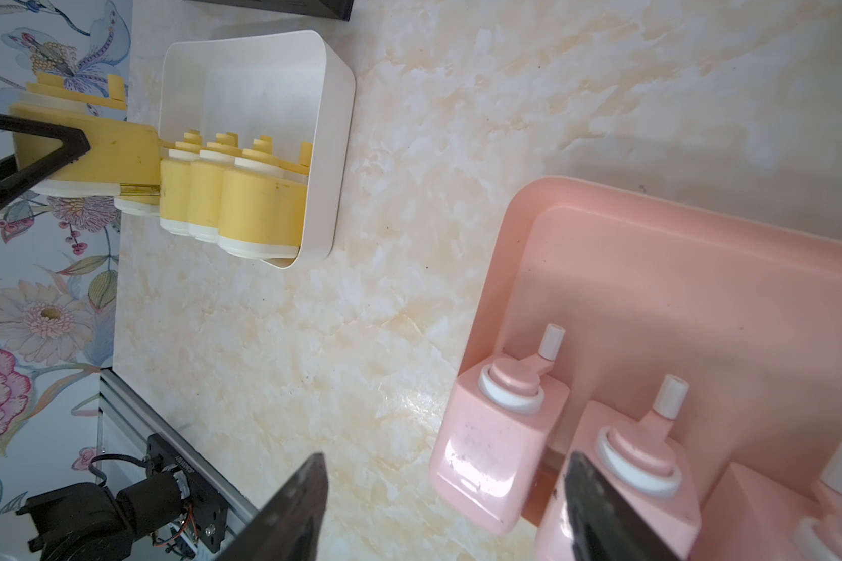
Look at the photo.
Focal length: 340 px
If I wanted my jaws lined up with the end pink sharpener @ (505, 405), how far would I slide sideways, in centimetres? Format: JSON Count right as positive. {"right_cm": 2.9}
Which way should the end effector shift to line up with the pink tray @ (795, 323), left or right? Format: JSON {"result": "right"}
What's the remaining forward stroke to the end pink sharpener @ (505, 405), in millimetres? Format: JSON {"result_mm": 64}
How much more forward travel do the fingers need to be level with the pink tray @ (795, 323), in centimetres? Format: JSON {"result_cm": 8.4}
